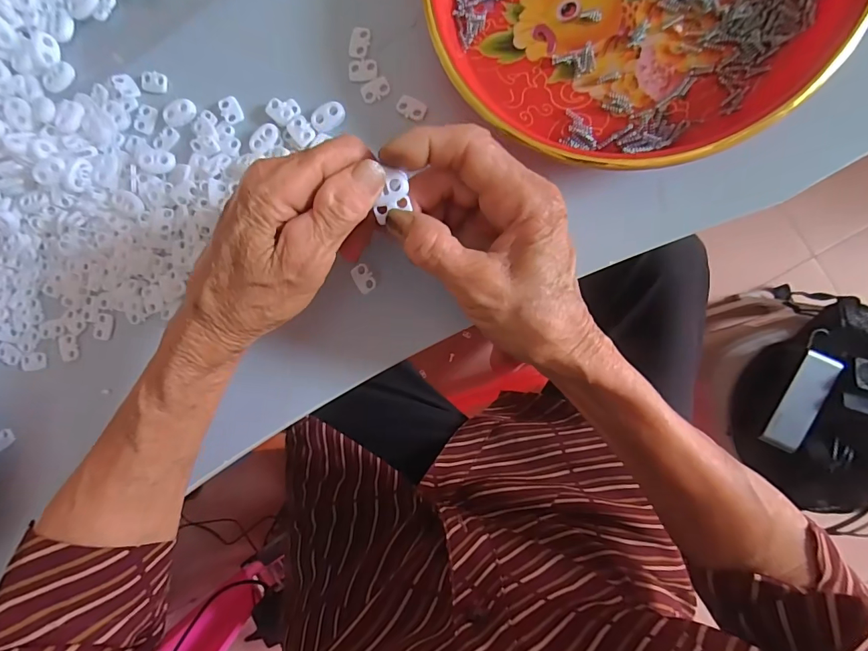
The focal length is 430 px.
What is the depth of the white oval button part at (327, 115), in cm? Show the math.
Edges: (313, 127), (342, 106)
Physical size: about 2.3 cm
Size in the image = sqrt((342 - 313)^2 + (127 - 106)^2) = 36 px
Depth = focal length * physical size / size in the image = 430 * 2.3 / 36 = 27.5 cm
